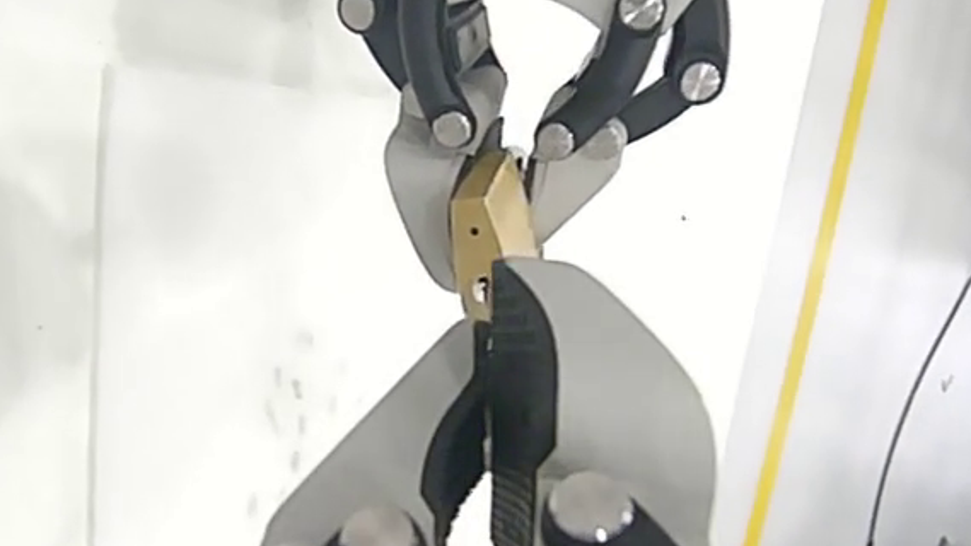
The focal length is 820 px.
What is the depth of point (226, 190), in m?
0.285
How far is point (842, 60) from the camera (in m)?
2.063
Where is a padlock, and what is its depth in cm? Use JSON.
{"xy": [488, 219], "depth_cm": 17.4}
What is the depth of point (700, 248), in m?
0.477
